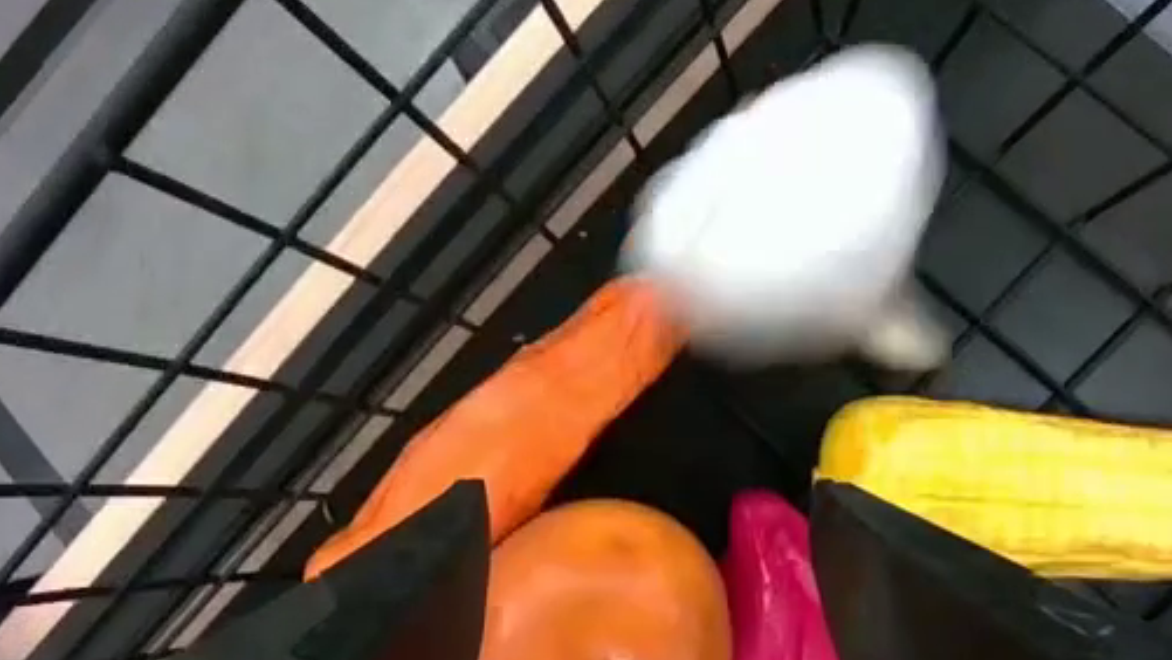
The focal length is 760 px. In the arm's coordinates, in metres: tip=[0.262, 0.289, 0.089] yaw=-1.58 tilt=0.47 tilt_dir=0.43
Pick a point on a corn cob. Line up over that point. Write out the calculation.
Corn cob: pixel (1079, 490)
Going straight down, the gripper lands at: (696, 477)
Gap right in the picture ≈ 0.076 m
Gap up in the picture ≈ 0.000 m
Picture right, in the arm's axes = (cos(yaw), sin(yaw)) = (cos(-1.58), sin(-1.58)) = (-0.009, -1.000)
Picture up, in the arm's axes = (-sin(yaw), cos(yaw)) = (1.000, -0.009)
Move = gap right × picture right + gap up × picture up = 0.076 × (-0.009, -1.000) + 0.000 × (1.000, -0.009) = (-0.001, -0.076) m
New position = tip + move = (0.262, 0.289) + (-0.001, -0.076) = (0.261, 0.213) m
Length of the move = √((-0.001)² + (-0.076)²) = 0.076 m
Lined up already (within 0.02 m)? 0.076 ≥ 0.02, so no
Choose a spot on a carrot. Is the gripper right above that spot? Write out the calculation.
Carrot: pixel (508, 420)
Going straight down, the gripper lands at: (696, 477)
Gap right in the picture ≈ -0.038 m
Gap up in the picture ≈ 0.014 m
Picture right, in the arm's axes = (cos(yaw), sin(yaw)) = (cos(-1.58), sin(-1.58)) = (-0.009, -1.000)
Picture up, in the arm's axes = (-sin(yaw), cos(yaw)) = (1.000, -0.009)
Move = gap right × picture right + gap up × picture up = -0.038 × (-0.009, -1.000) + 0.014 × (1.000, -0.009) = (0.014, 0.038) m
New position = tip + move = (0.262, 0.289) + (0.014, 0.038) = (0.276, 0.327) m
Length of the move = √(0.014² + 0.038²) = 0.040 m
Lined up (within 0.02 m)? 0.040 ≥ 0.02, so no
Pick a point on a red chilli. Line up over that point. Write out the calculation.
Red chilli: pixel (780, 651)
Going straight down, the gripper lands at: (696, 477)
Gap right in the picture ≈ 0.019 m
Gap up in the picture ≈ -0.035 m
Picture right, in the arm's axes = (cos(yaw), sin(yaw)) = (cos(-1.58), sin(-1.58)) = (-0.009, -1.000)
Picture up, in the arm's axes = (-sin(yaw), cos(yaw)) = (1.000, -0.009)
Move = gap right × picture right + gap up × picture up = 0.019 × (-0.009, -1.000) + (-0.035) × (1.000, -0.009) = (-0.035, -0.019) m
New position = tip + move = (0.262, 0.289) + (-0.035, -0.019) = (0.227, 0.270) m
Length of the move = √((-0.035)² + (-0.019)²) = 0.040 m
Lined up already (within 0.02 m)? 0.040 ≥ 0.02, so no
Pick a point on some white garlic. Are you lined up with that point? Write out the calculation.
White garlic: pixel (794, 197)
Going straight down, the gripper lands at: (696, 477)
Gap right in the picture ≈ 0.022 m
Gap up in the picture ≈ 0.056 m
Picture right, in the arm's axes = (cos(yaw), sin(yaw)) = (cos(-1.58), sin(-1.58)) = (-0.009, -1.000)
Picture up, in the arm's axes = (-sin(yaw), cos(yaw)) = (1.000, -0.009)
Move = gap right × picture right + gap up × picture up = 0.022 × (-0.009, -1.000) + 0.056 × (1.000, -0.009) = (0.056, -0.023) m
New position = tip + move = (0.262, 0.289) + (0.056, -0.023) = (0.318, 0.266) m
Length of the move = √(0.056² + (-0.023)²) = 0.061 m
Lined up (within 0.02 m)? 0.061 ≥ 0.02, so no
